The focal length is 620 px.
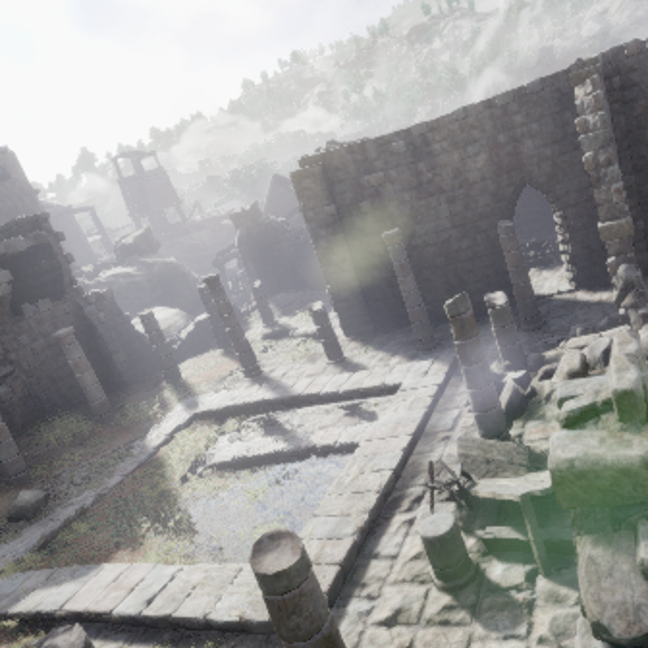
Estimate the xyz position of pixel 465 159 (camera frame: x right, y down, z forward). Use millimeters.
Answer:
(4777, -5488, 19888)

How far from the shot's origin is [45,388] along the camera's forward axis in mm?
23164

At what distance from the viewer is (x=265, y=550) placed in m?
5.83

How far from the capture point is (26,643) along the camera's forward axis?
1203 centimetres

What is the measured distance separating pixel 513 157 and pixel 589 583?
57.5 ft

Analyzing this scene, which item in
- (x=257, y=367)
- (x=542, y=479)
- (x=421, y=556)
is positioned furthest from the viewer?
(x=257, y=367)

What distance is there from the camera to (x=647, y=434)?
4086mm

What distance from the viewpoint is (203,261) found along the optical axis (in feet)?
188

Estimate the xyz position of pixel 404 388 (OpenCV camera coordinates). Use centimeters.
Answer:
(221, 170, 1631)

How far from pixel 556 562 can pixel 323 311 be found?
43.4 feet

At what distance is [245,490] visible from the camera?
14.3 meters

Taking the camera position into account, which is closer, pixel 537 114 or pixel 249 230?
pixel 537 114

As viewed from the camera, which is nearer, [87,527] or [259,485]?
[259,485]

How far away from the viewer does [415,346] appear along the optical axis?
20.4 m

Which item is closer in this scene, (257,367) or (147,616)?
(147,616)

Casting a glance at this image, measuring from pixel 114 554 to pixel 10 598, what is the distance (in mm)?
1961

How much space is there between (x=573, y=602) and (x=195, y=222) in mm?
55632

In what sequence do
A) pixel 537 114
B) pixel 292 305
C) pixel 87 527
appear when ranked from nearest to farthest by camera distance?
1. pixel 87 527
2. pixel 537 114
3. pixel 292 305

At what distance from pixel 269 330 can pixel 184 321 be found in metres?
7.20

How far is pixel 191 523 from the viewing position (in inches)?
574

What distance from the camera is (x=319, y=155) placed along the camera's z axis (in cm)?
2188

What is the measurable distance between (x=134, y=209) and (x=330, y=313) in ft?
140

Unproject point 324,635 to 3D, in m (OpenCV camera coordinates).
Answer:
(0.05, 2.84, 5.78)
